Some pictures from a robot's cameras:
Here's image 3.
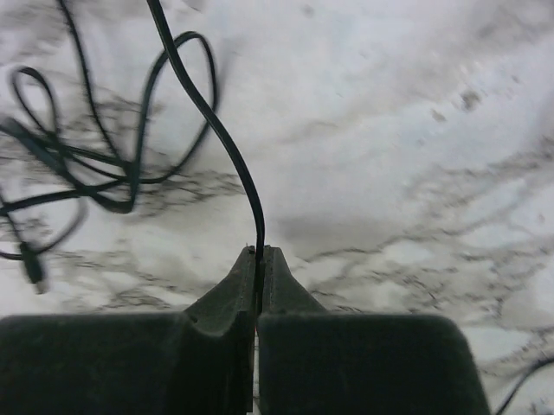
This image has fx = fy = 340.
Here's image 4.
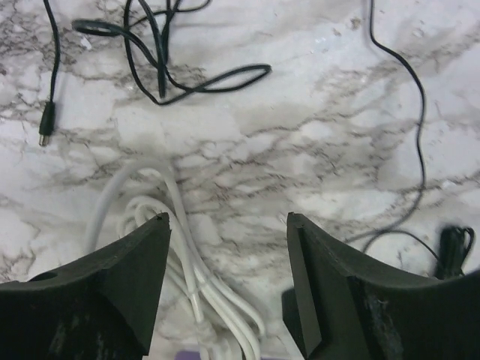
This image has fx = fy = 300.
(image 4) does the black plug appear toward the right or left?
left
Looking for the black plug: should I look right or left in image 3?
left
